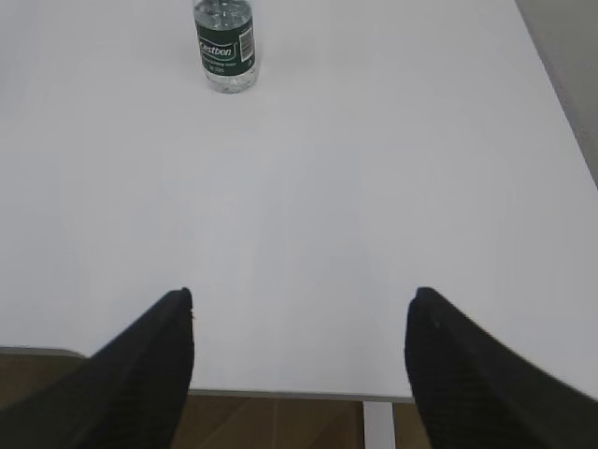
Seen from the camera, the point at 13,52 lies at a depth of 536 millimeters.
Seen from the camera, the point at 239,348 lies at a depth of 339 millimeters.
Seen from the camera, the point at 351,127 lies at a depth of 478 millimeters.
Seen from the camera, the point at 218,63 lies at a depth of 471 millimeters.
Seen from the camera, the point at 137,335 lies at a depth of 92 millimeters.
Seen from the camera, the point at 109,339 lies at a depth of 342 millimeters.
